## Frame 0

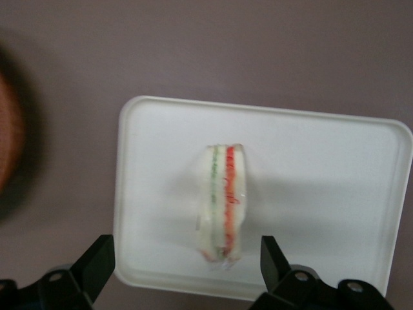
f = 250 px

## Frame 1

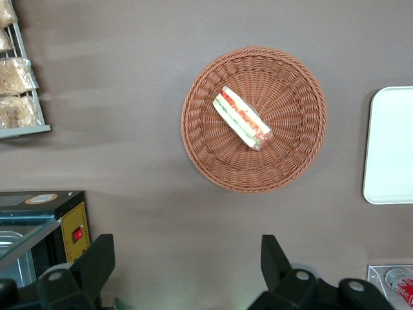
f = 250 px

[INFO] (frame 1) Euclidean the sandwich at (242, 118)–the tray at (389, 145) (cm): 36
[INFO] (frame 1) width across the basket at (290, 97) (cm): 29
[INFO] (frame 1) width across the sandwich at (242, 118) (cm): 5
